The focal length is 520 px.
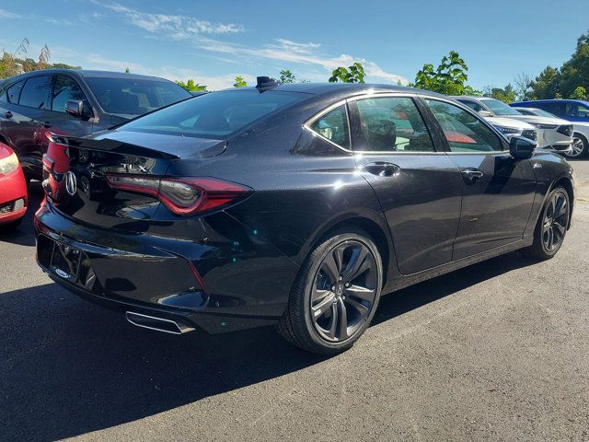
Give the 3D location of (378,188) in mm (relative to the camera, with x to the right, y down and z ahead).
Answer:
(491, -190, 3033)

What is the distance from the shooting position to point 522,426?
2.39m

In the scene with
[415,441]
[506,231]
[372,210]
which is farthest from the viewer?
[506,231]

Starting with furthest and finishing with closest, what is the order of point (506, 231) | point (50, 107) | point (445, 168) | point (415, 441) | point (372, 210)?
point (50, 107) → point (506, 231) → point (445, 168) → point (372, 210) → point (415, 441)

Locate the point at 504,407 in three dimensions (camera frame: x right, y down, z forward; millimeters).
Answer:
(1029, 912, 2545)

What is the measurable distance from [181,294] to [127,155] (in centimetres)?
71

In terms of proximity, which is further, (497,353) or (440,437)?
(497,353)

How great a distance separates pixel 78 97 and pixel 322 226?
463 centimetres

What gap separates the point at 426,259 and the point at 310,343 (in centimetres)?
110

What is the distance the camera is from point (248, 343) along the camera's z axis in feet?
10.2

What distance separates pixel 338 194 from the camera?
280 centimetres

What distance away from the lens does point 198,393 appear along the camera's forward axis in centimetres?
259

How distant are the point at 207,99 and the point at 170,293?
1.65 meters

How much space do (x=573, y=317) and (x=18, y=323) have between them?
372 centimetres

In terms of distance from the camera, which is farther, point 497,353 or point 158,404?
point 497,353

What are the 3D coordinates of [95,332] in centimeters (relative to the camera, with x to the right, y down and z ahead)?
(-121, 68, 317)

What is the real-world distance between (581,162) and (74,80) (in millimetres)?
13337

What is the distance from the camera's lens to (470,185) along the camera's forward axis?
12.1 feet

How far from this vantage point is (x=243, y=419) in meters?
2.39

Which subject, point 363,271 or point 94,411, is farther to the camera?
point 363,271

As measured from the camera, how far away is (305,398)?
2.58m

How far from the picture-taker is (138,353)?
9.70 feet

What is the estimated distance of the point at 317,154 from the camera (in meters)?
2.86
